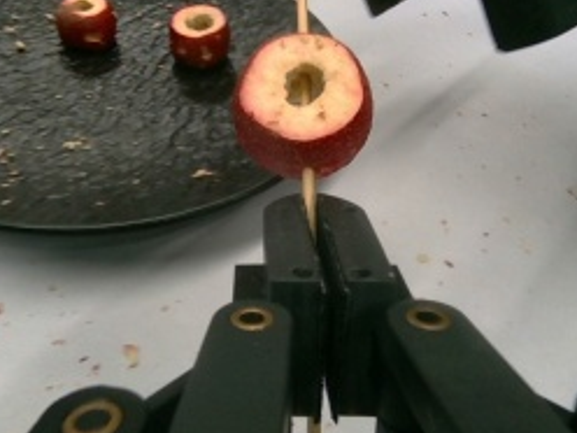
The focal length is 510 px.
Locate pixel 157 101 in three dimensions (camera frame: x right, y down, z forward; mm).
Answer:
(-58, -51, 219)

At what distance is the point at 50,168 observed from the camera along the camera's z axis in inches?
7.06

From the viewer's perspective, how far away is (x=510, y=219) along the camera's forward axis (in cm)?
21.1

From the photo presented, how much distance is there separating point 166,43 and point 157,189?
0.361 feet

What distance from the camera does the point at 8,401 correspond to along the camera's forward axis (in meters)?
0.14

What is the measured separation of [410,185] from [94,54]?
0.523ft

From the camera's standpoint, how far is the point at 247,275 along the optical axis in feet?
0.29

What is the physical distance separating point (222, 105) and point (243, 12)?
0.07 meters

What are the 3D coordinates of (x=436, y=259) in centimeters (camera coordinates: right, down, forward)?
(5.5, 1.6, 19.2)

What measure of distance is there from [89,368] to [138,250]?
45 mm

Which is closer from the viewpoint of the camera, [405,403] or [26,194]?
[405,403]

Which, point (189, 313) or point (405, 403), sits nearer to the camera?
point (405, 403)

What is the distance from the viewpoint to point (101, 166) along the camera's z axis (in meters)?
0.18

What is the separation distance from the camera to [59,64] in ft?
0.74

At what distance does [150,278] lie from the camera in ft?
0.56

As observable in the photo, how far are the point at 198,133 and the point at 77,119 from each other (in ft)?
0.17

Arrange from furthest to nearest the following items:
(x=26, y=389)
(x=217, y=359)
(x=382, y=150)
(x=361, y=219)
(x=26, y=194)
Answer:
1. (x=382, y=150)
2. (x=26, y=194)
3. (x=26, y=389)
4. (x=361, y=219)
5. (x=217, y=359)

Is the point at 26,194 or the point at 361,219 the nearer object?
the point at 361,219

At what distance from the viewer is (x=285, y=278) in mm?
79

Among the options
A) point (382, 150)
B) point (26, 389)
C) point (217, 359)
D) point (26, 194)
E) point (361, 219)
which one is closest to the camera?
point (217, 359)

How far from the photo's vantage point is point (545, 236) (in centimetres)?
20.7

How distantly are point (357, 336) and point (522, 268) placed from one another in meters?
0.14

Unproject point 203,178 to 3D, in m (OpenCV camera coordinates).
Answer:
(-0.031, -0.014, 0.180)
